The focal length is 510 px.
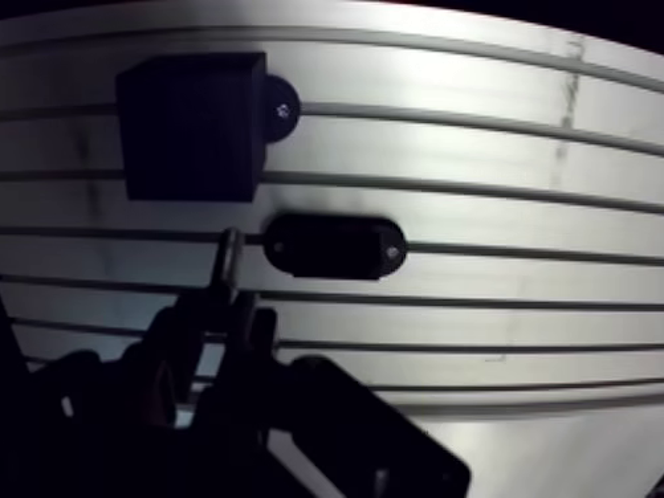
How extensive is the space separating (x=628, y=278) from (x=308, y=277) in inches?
11.12

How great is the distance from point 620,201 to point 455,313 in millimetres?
168

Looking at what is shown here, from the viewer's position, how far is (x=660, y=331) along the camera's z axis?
428 mm

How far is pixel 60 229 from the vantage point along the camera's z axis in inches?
14.59

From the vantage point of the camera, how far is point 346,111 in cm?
33.1

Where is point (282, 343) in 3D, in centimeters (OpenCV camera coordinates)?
(-4.1, 8.0, 42.7)

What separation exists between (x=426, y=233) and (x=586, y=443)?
34.0cm

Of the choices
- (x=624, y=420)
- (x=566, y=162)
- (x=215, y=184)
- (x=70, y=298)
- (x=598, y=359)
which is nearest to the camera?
(x=215, y=184)

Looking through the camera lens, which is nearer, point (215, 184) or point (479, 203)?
point (215, 184)

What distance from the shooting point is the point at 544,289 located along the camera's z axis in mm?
399

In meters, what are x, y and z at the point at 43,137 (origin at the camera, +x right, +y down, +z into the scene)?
(-0.212, -0.085, 0.326)

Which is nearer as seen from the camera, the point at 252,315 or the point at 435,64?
the point at 252,315

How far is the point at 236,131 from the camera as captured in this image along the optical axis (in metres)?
0.259

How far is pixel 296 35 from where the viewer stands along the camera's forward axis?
0.304 metres

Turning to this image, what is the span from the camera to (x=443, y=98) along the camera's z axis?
320 millimetres

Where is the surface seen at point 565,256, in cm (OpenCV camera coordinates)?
(19.2, 0.5, 38.7)

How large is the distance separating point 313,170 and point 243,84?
0.108m

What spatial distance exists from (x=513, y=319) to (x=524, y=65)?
0.215m

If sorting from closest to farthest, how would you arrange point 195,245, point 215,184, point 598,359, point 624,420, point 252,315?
point 252,315
point 215,184
point 195,245
point 598,359
point 624,420

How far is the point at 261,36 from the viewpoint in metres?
0.304

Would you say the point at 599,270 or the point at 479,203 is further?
the point at 599,270

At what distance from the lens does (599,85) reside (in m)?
0.311

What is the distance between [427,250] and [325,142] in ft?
0.379
